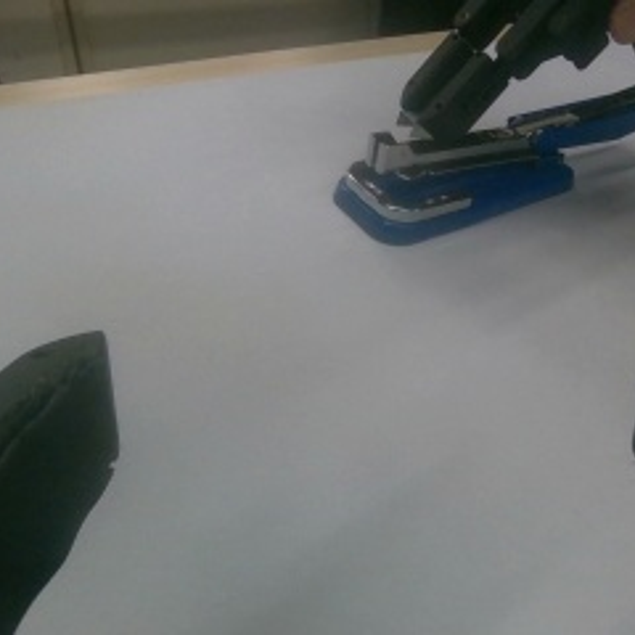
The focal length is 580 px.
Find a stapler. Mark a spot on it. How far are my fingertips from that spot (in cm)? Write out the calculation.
Where the fingertips would meet: at (366, 355), depth ≈ 11.4 cm
Stapler: at (435, 181), depth ≈ 27.9 cm
Forward = object depth - fingertip depth = 27.9 - 11.4 = 16.5 cm
Right of the fingertips ≈ 4.7 cm
Down from the fingertips ≈ -7.4 cm
Total distance = sqrt(forward^2 + right^2 + down^2) = sqrt(16.5^2 + 4.7^2 + (-7.4)^2) = 18.7 cm
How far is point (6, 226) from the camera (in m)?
0.262
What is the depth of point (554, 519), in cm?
17.2
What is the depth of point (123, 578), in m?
0.152
